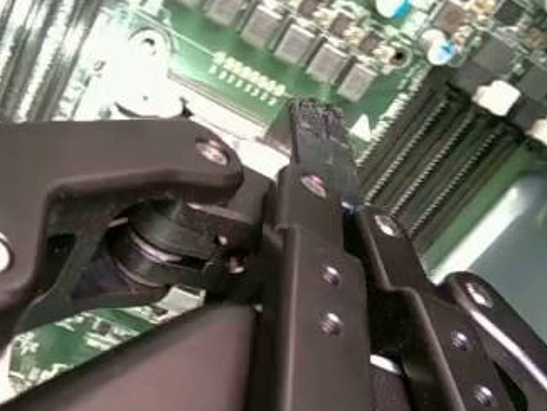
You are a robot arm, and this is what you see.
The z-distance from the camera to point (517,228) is 21 centimetres.
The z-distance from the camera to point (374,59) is 19 centimetres.
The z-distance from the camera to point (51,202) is 9 centimetres.
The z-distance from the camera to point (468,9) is 19 centimetres.
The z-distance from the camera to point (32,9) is 18 centimetres.
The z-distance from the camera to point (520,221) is 21 centimetres.
